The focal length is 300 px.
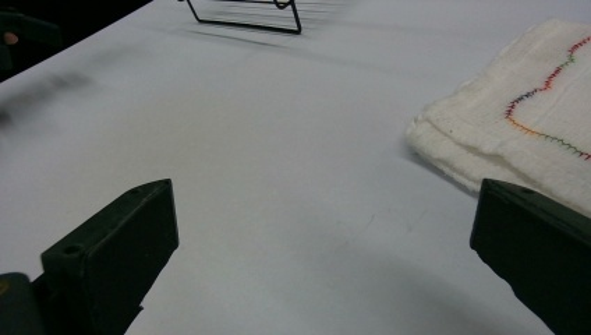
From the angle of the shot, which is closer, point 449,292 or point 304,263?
point 449,292

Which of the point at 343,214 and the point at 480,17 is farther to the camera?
the point at 480,17

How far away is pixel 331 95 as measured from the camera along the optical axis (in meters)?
0.23

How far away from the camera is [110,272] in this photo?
6.1 centimetres

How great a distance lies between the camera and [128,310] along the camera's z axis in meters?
0.07

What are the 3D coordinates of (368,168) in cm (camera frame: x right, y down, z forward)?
(4.3, 0.1, 17.7)

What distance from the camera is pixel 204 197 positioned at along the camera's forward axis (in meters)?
0.20

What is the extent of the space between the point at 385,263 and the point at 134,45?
0.47 meters

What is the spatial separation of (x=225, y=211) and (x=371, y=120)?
11.1cm

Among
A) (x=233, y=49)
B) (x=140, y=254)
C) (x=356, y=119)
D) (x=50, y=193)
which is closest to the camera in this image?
(x=140, y=254)

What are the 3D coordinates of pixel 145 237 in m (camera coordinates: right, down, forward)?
(-0.036, 0.017, 0.073)

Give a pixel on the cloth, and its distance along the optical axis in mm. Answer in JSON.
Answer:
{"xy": [520, 131], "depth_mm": 151}

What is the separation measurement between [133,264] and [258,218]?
107 mm

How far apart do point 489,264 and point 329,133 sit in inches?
5.33

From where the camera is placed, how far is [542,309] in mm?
69

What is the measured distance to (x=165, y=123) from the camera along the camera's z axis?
271 mm

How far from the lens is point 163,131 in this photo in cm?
26.2

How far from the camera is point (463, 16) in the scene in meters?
0.26
